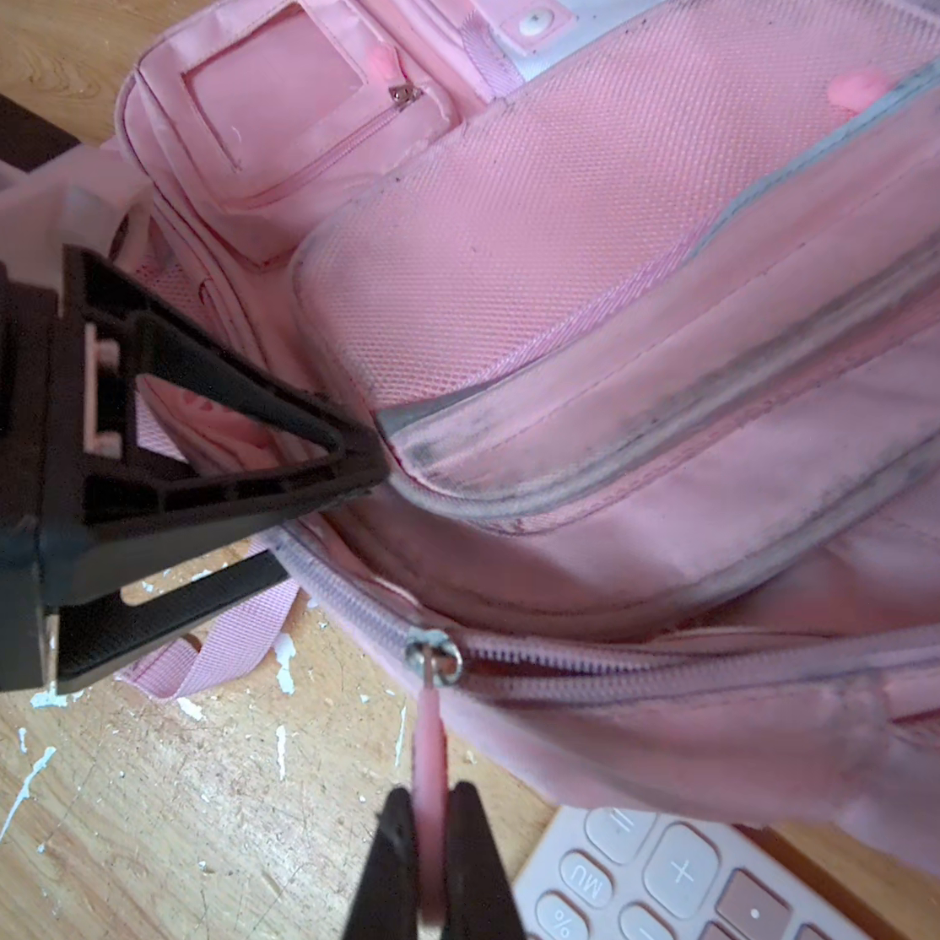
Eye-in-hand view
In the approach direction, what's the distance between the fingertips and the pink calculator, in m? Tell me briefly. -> Approx. 0.037 m.
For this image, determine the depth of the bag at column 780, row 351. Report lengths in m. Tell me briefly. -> It's 0.141 m away.
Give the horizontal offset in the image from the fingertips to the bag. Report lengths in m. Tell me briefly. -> Approximately 0.089 m to the right.
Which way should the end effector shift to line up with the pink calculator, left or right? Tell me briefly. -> That's right.
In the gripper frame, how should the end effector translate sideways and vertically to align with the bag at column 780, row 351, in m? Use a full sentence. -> The gripper should go 0.089 m to the right and 0.052 m up.
